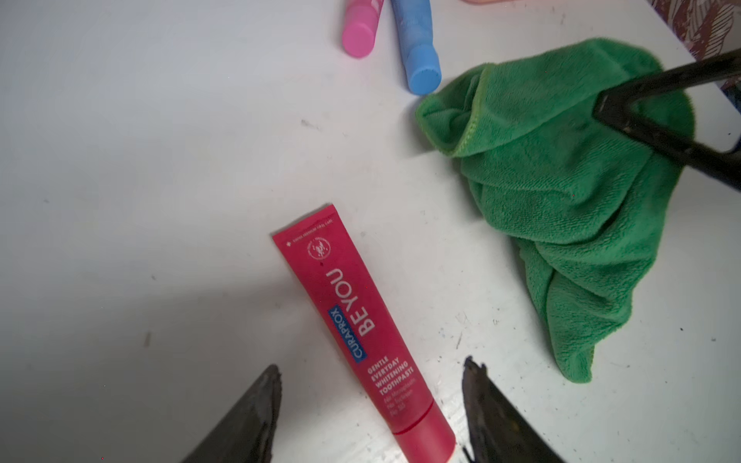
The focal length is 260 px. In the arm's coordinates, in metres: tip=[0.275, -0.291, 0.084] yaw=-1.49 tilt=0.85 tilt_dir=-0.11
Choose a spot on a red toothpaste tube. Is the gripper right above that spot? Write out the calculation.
Red toothpaste tube: at (352, 321)
Where the gripper would land: (348, 359)
Gap right in the picture ≈ 0.002 m
Gap up in the picture ≈ 0.019 m
Picture right, in the arm's axes = (cos(yaw), sin(yaw)) = (cos(-1.49), sin(-1.49)) = (0.081, -0.997)
Picture up, in the arm's axes = (-sin(yaw), cos(yaw)) = (0.997, 0.081)
Move = gap right * picture right + gap up * picture up = 0.002 * (0.081, -0.997) + 0.019 * (0.997, 0.081) = (0.019, 0.000) m
Goal = tip + move = (0.275, -0.291) + (0.019, 0.000) = (0.294, -0.291) m
Length of the move = sqrt(0.019^2 + 0.000^2) = 0.019 m
Lined up (within 0.02 m)? 0.019 < 0.02, so yes
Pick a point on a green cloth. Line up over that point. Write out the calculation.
Green cloth: at (561, 201)
Where the gripper would land: (348, 359)
Gap right in the picture ≈ 0.115 m
Gap up in the picture ≈ 0.079 m
Picture right, in the arm's axes = (cos(yaw), sin(yaw)) = (cos(-1.49), sin(-1.49)) = (0.081, -0.997)
Picture up, in the arm's axes = (-sin(yaw), cos(yaw)) = (0.997, 0.081)
Move = gap right * picture right + gap up * picture up = 0.115 * (0.081, -0.997) + 0.079 * (0.997, 0.081) = (0.088, -0.108) m
Goal = tip + move = (0.275, -0.291) + (0.088, -0.108) = (0.363, -0.399) m
Length of the move = sqrt(0.088^2 + (-0.108)^2) = 0.139 m
Lined up to begin with (within 0.02 m)? 0.139 >= 0.02, so no
